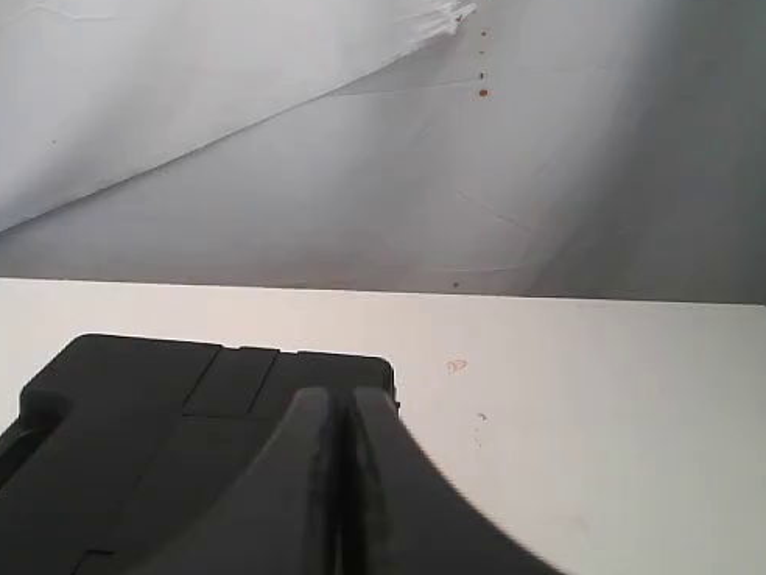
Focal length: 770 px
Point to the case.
[147, 458]
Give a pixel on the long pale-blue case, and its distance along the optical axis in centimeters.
Not in the image
